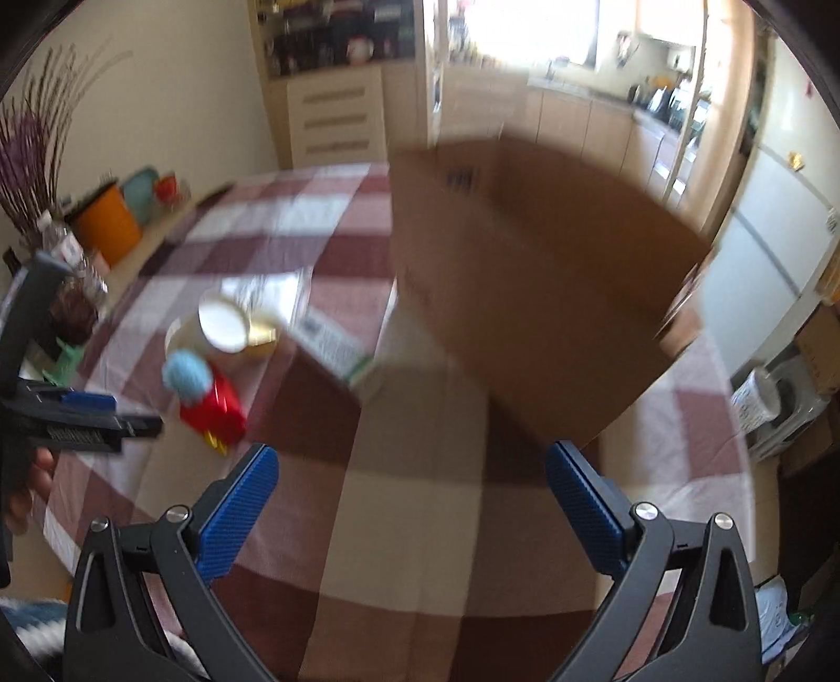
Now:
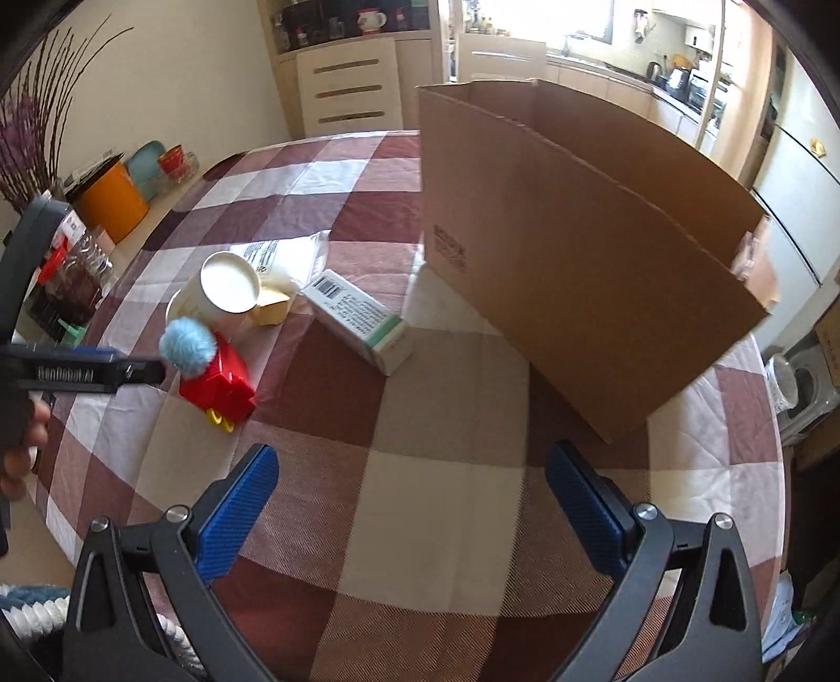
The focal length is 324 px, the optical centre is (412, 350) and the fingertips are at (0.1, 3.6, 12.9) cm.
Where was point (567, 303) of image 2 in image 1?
[512, 345]
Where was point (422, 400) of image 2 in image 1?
[392, 427]
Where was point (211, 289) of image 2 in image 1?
[208, 330]
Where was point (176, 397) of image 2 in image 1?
[175, 420]
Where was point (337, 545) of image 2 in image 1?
[318, 553]
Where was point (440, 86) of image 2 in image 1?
[410, 151]
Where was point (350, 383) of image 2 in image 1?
[329, 412]
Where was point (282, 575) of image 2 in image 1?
[270, 579]
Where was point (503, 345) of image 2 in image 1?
[465, 378]
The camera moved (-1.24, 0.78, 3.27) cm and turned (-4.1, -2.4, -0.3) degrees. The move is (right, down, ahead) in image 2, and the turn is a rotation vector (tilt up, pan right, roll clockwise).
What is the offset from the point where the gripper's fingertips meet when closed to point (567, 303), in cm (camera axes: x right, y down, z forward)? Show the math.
Same point in image 1: (512, 345)
Lens distortion: too large to triangulate
Estimated depth ≈ 16.3 cm
Right of the camera ≈ 8.6 cm
Down from the camera ≈ -2.6 cm
From the fingertips = (right, down, depth) - fingertips = (8.6, -2.6, 16.3) - (0.1, 3.6, 12.9) = (8.5, -6.2, 3.4) cm
Is that point where the fingertips would close? no
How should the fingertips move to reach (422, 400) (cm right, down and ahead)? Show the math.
Same point in image 1: (392, 427)
Lens distortion: small
Corrected for the turn = (392, 427) rotated by (4.1, 2.4, 0.3) degrees = (405, 403)
Disparity in x = 405 - 422 = -17 px
Pixels from centre = 405 - 412 = -7 px
Depth = (focal length * move right - pixels from centre * move ahead) / disparity = (324 * (-1.24) - (-7) * 3.27) / (-17) = (-401.76 - (-22.89)) / (-17) = -378.87 / (-17) = 22.3 cm
Right of the camera = (x - centre x) * depth / focal length = (422 - 412) * 22.3 / 324 = 0.7 cm
Down from the camera = (y - centre y) * depth / focal length = (400 - 350) * 22.3 / 324 = 3.4 cm
From the fingertips = (right, down, depth) - fingertips = (0.7, 3.4, 22.3) - (0.1, 3.6, 12.9) = (0.6, -0.2, 9.4) cm
Is that point where the fingertips would close? no
